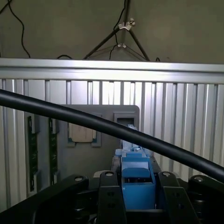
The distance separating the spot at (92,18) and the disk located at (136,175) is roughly 125.2 centimetres.
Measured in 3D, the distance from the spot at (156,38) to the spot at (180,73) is 94.4 centimetres.
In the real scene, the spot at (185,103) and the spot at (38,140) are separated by 28.5 centimetres, point to point.
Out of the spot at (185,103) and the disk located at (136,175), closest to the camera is the disk located at (136,175).
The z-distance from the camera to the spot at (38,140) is 34.4 centimetres.
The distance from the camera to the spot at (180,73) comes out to 34.2 centimetres.
